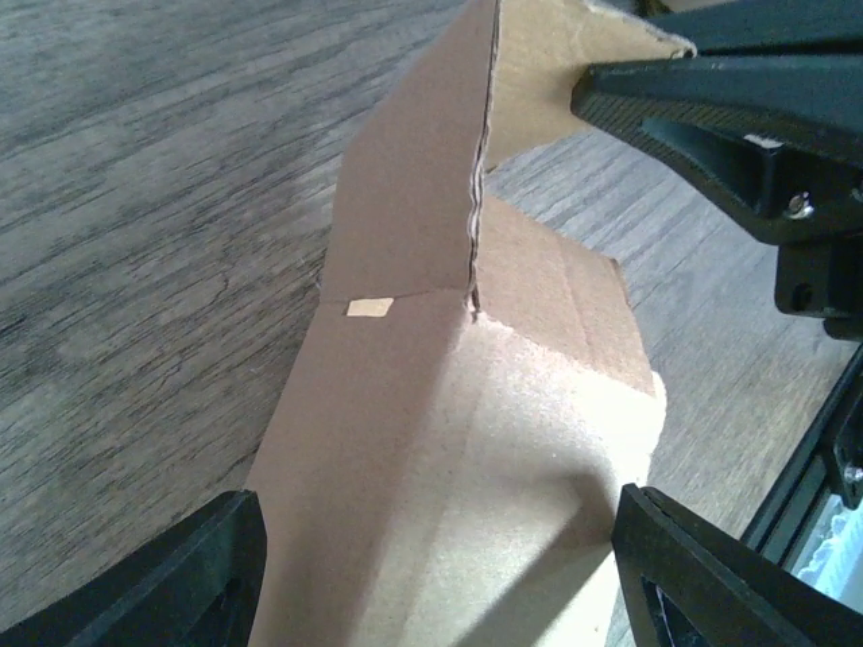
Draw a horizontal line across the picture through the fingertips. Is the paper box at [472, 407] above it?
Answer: Yes.
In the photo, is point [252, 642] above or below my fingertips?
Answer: In the photo, point [252, 642] is below the fingertips.
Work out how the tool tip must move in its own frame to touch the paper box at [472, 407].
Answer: Looks like 0.005m to the right, 0.025m up and 0.002m back.
